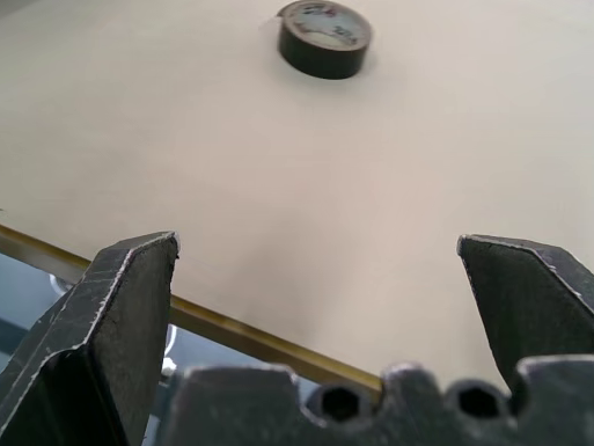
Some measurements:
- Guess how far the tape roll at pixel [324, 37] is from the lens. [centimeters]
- About 24.5 cm.
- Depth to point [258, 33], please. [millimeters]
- I'd say 261 mm.
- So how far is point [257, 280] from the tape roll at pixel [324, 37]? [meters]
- They're about 0.149 m apart.
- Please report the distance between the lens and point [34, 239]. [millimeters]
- Looks like 156 mm.
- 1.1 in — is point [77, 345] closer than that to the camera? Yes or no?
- No
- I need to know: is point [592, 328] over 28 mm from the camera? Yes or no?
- Yes
